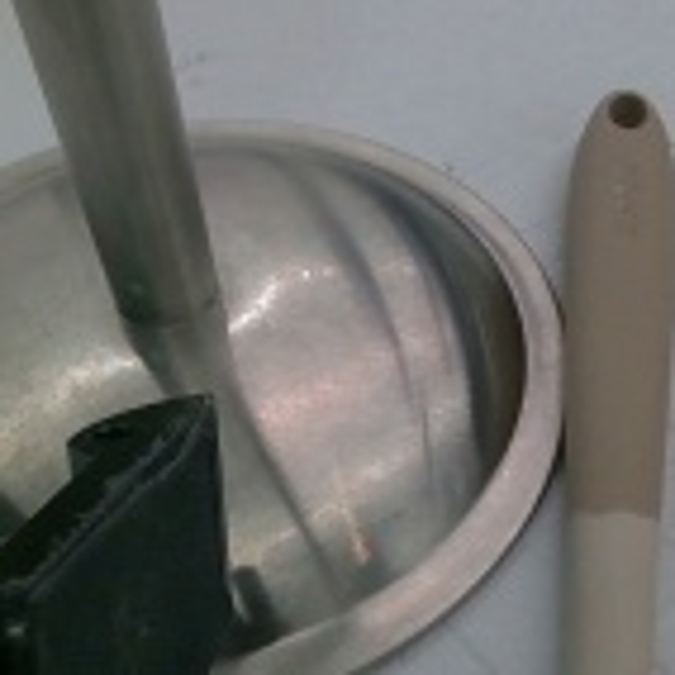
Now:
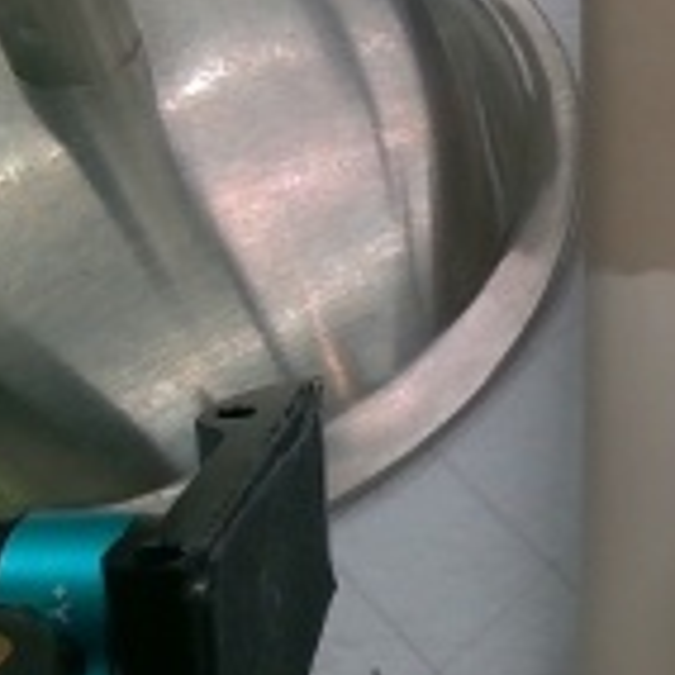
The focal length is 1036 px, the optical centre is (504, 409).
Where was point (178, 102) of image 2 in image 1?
[238, 331]
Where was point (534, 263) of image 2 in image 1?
[530, 468]
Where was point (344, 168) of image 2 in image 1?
[376, 388]
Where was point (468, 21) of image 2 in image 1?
[475, 264]
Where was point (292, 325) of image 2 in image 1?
[324, 518]
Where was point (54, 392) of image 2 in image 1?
hidden
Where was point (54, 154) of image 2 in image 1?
[142, 373]
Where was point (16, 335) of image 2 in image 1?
hidden
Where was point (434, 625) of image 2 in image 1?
out of view
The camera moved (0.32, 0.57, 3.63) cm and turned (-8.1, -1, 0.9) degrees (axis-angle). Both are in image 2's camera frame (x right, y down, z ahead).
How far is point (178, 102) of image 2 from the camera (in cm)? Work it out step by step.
Match in image 1: (238, 331)
Lens distortion: small
With the camera's turn undone = (238, 331) rotated by (8.1, 1, -0.9) degrees = (250, 186)
Shift in y = 186 - 102 = 84 px
Pixels from centre = 186 - 409 = -223 px
Depth = (focal length × move down - pixels from centre × move ahead) / shift = (1036 × 0.57 - (-223) × 3.63) / 84 = (590.52 - (-809.49)) / 84 = 1400.01 / 84 = 16.7 cm
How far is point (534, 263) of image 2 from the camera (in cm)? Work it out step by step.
Match in image 1: (530, 468)
Lens distortion: small
With the camera's turn undone = (530, 468) rotated by (8.1, 1, -0.9) degrees = (548, 321)
Shift in y = 321 - 263 = 58 px
Pixels from centre = 321 - 409 = -88 px
Depth = (focal length × move down - pixels from centre × move ahead) / shift = (1036 × 0.57 - (-88) × 3.63) / 58 = (590.52 - (-319.44)) / 58 = 909.96 / 58 = 15.7 cm
